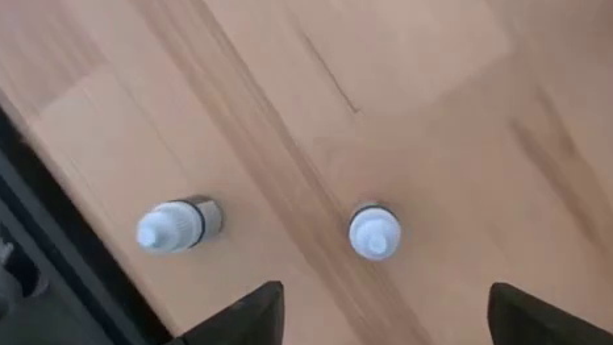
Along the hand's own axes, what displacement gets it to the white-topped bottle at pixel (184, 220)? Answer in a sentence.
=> Shift 72mm left, 5mm up and 46mm forward.
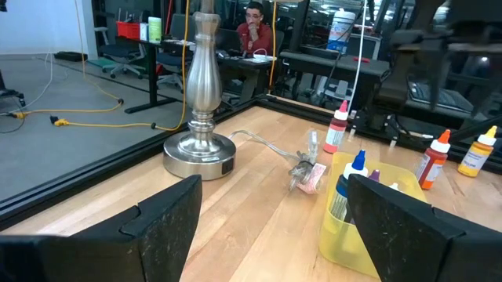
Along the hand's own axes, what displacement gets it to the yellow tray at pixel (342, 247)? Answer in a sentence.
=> Shift 85mm right, 143mm down and 121mm forward.
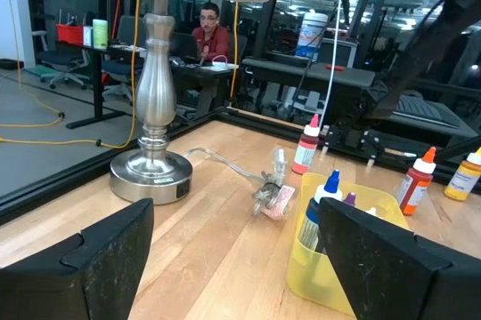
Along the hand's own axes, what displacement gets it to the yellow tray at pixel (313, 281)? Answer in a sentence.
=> Shift 85mm right, 143mm down and 121mm forward.
